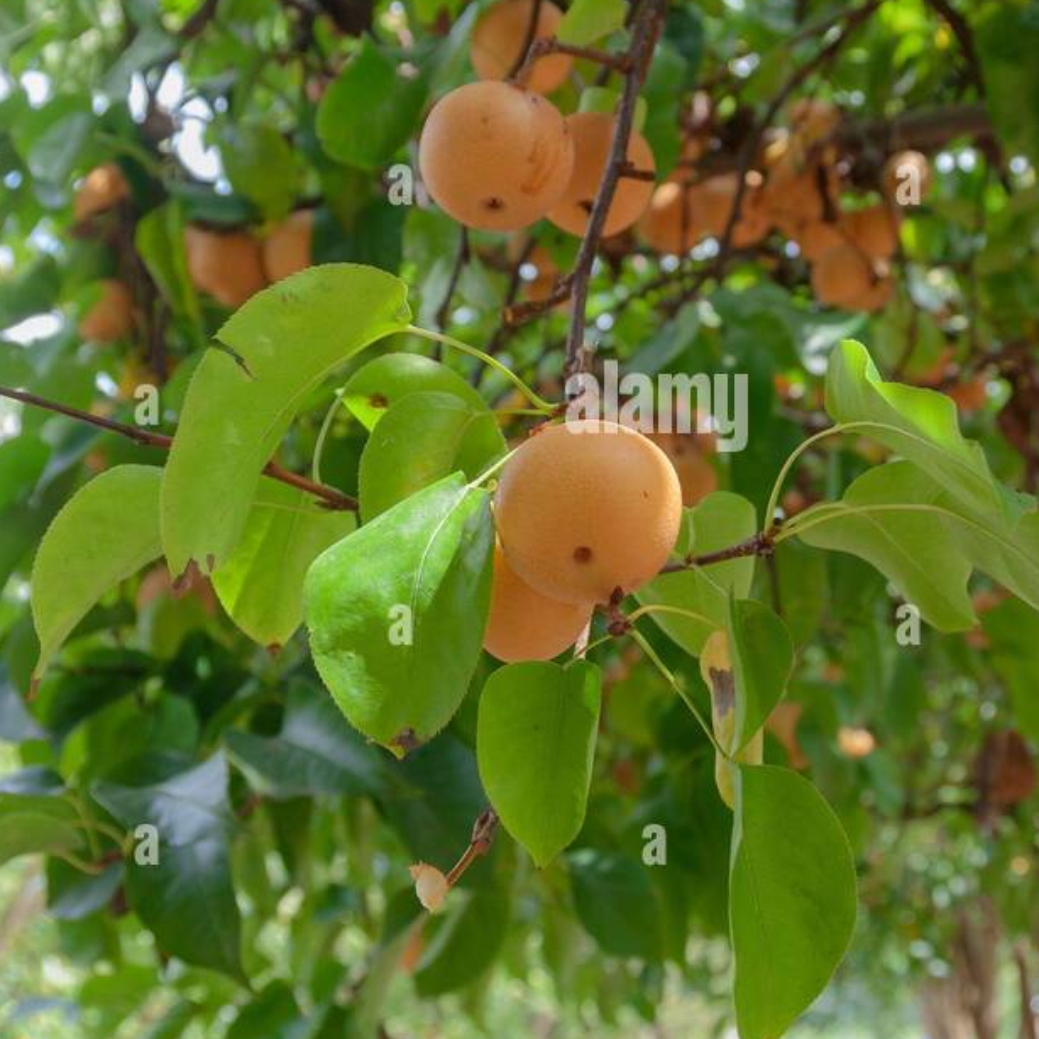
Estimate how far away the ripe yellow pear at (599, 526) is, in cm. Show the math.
Endpoints: (493, 510), (683, 510)
True size: about 7.7 cm
Size in pixels = 683 - 493 = 190 px
Focal length: about 1500 px
Distance = focal length * true size / size in pixels = 1500 * 7.7 / 190 = 60.8 cm
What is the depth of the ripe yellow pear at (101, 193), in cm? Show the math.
Endpoints: (72, 204), (128, 182)
True size: about 6.1 cm
Size in pixels = sqrt((128 - 72)^2 + (204 - 182)^2) = 60 px
Distance = focal length * true size / size in pixels = 1500 * 6.1 / 60 = 152.5 cm
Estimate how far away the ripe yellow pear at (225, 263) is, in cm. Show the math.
Endpoints: (230, 229), (230, 310)
True size: about 8.0 cm
Size in pixels = 310 - 229 = 81 px
Distance = focal length * true size / size in pixels = 1500 * 8.0 / 81 = 148.1 cm
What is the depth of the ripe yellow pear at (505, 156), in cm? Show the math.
Endpoints: (417, 154), (574, 154)
True size: about 9.0 cm
Size in pixels = 574 - 417 = 157 px
Distance = focal length * true size / size in pixels = 1500 * 9.0 / 157 = 86.0 cm
